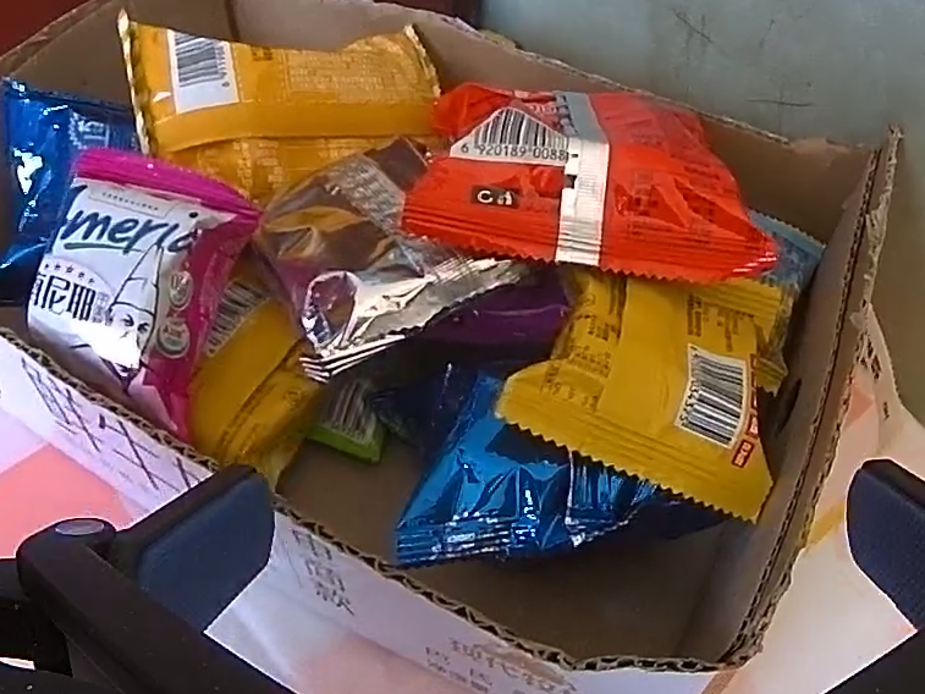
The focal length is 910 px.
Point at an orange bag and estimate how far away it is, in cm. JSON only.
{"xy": [618, 182], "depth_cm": 23.2}
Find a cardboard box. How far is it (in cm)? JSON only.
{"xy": [455, 628], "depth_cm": 18.7}
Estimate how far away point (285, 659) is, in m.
0.23
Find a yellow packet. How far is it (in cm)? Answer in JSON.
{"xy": [244, 116], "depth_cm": 26.2}
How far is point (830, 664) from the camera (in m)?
0.24
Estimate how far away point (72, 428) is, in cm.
22.7
